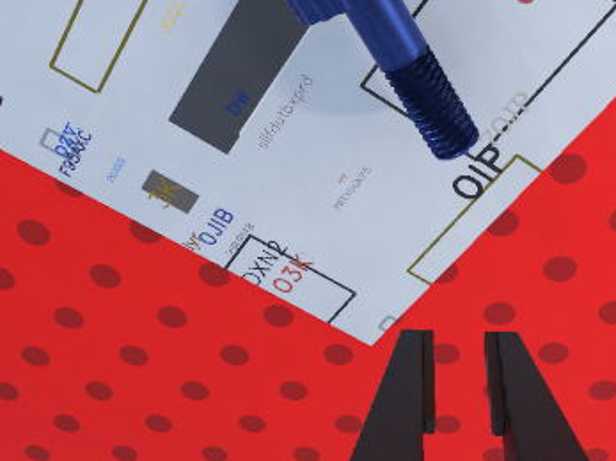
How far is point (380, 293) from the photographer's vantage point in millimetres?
352

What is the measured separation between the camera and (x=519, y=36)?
0.869 ft

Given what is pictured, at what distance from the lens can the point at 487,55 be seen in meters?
0.272

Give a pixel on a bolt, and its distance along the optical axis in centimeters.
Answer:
[382, 22], 23.6 centimeters

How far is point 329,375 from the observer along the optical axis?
1.295ft

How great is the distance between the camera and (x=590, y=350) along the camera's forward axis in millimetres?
358

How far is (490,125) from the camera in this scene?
28.9cm

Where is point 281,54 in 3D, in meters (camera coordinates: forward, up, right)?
(0.285, 0.070, -0.010)

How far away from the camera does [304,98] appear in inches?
11.62

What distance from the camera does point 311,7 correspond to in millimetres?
228

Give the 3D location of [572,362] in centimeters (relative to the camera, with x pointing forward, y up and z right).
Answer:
(36.5, -6.8, 13.7)
